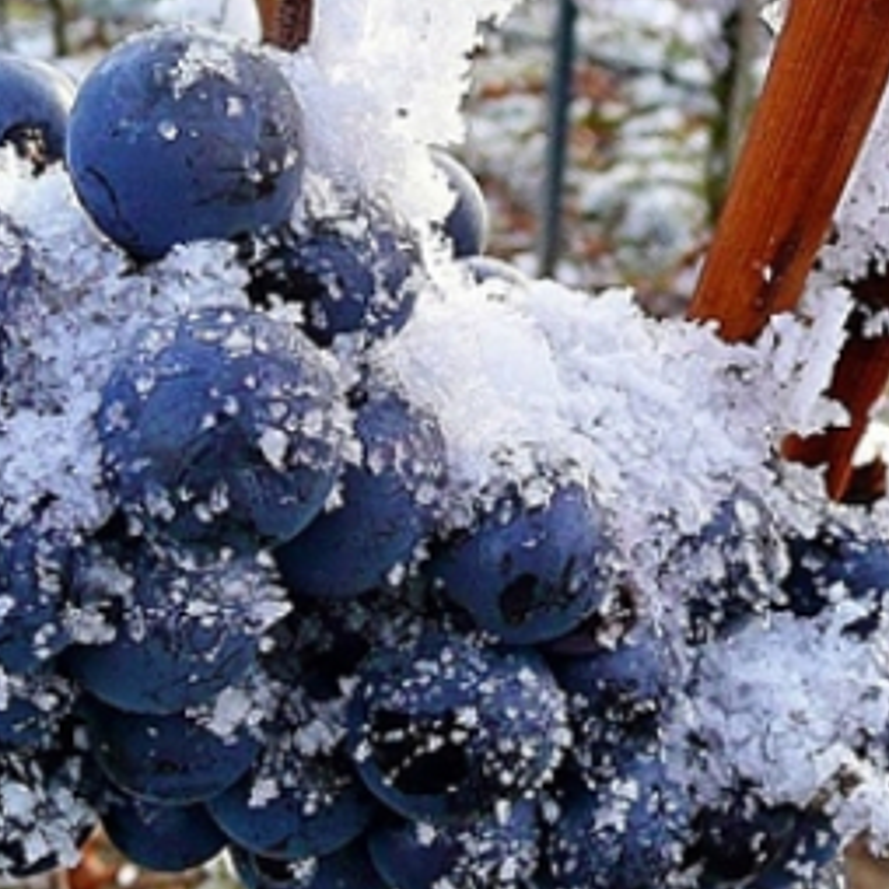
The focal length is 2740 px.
- what is distance of the dark blue grape at x=222, y=428 to the camera
Use inches.
- The depth is 6.2 inches.
- Where along the depth axis is pixel x=397, y=477, counting from the camera in inches?
- Approximately 6.5 inches.
- Does the gap between the lens and pixel x=348, y=743 exceed 4.2 inches? Yes or no?
- Yes
- In this picture, how far from the camera is pixel x=267, y=292 in inches?
- Close to 6.6 inches.
- Camera distance of pixel x=313, y=264 in inches?
- I'd say 6.5 inches.
- how far apart the dark blue grape at x=222, y=428 and pixel x=313, y=264
Use inches.
- I get 0.6 inches.
